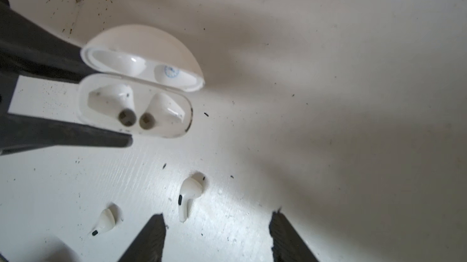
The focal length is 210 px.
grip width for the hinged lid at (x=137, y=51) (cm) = 2.0
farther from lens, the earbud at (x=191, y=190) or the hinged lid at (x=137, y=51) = earbud
